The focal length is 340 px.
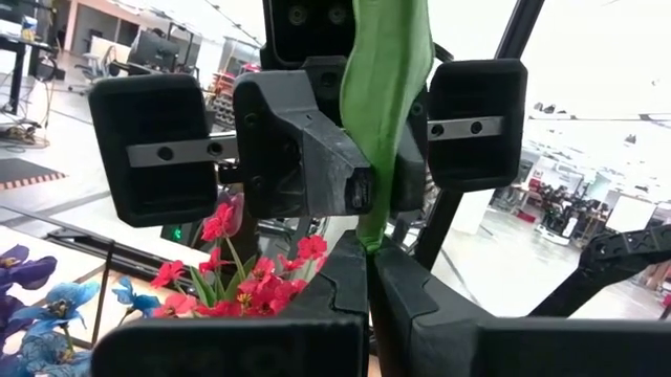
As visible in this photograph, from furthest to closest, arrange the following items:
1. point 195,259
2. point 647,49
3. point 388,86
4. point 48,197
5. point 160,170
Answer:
1. point 647,49
2. point 48,197
3. point 195,259
4. point 160,170
5. point 388,86

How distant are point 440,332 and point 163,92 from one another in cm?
13.5

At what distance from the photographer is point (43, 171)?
286.4 cm

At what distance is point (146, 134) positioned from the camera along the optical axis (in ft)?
0.452

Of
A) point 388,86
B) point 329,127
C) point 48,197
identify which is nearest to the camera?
point 388,86

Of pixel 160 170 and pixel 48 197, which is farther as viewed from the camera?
pixel 48 197

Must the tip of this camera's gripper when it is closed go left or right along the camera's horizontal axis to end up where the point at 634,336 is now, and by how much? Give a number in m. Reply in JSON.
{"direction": "right", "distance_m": 0.020}

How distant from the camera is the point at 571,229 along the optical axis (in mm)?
4733

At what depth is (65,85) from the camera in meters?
4.602

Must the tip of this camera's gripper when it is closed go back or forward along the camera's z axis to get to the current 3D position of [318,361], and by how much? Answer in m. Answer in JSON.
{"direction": "back", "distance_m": 0.074}

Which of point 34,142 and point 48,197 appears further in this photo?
point 34,142

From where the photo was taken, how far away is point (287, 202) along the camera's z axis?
14.6cm

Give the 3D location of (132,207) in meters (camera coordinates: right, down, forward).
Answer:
(-0.086, 0.007, 0.142)

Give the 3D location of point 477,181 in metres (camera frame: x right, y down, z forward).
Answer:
(0.073, -0.005, 0.176)

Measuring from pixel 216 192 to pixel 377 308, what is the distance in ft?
0.344

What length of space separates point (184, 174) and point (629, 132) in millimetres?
5759

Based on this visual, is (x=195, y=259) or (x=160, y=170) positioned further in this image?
(x=195, y=259)

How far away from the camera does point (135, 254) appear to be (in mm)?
743

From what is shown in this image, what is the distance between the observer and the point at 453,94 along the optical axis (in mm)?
163

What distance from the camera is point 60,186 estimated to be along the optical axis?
106.94 inches

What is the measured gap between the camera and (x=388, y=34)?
0.292 feet

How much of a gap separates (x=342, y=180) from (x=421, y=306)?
4.8cm

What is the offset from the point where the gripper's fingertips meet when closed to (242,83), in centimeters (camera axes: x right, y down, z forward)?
(-4.6, -6.0, 2.0)

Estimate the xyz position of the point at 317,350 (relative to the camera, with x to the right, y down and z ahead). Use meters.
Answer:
(-0.002, 0.016, 0.035)

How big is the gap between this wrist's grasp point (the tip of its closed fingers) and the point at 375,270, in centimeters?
2.6

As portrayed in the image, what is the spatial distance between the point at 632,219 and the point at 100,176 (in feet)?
20.933

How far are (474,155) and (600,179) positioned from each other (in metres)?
5.584
